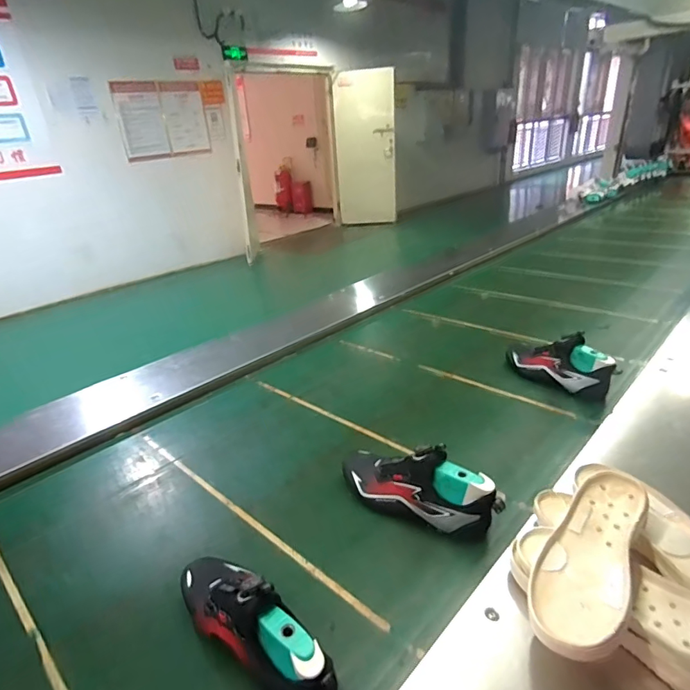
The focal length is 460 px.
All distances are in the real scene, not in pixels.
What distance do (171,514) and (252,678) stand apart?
353mm

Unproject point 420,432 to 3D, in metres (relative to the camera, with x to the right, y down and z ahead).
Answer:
(0.155, 0.186, 0.956)

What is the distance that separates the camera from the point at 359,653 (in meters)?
0.537

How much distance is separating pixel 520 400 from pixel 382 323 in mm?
595

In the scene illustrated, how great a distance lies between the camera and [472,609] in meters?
0.561

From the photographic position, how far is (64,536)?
735mm

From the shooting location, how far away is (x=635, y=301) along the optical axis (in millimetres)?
1458

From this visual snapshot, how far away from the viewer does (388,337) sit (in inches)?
55.49

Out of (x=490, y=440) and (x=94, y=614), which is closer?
(x=94, y=614)

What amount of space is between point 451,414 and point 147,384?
2.494ft

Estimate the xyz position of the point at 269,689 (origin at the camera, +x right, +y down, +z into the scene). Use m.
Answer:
(-0.083, 0.379, 0.479)

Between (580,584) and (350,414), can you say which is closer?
(580,584)

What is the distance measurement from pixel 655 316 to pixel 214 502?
4.285 feet

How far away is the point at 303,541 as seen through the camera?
69.7 cm

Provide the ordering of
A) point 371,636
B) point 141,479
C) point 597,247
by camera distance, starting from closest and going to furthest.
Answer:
1. point 371,636
2. point 141,479
3. point 597,247

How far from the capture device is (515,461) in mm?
840

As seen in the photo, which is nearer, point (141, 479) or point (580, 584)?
point (580, 584)

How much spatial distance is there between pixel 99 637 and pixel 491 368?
95.0 cm

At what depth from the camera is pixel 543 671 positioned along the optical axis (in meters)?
0.489

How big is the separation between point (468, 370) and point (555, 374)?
20.1 cm

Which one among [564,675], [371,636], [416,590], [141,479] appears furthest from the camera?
[141,479]

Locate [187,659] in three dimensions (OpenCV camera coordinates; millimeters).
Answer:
(-198, 398, 551)

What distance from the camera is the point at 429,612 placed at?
58.0cm
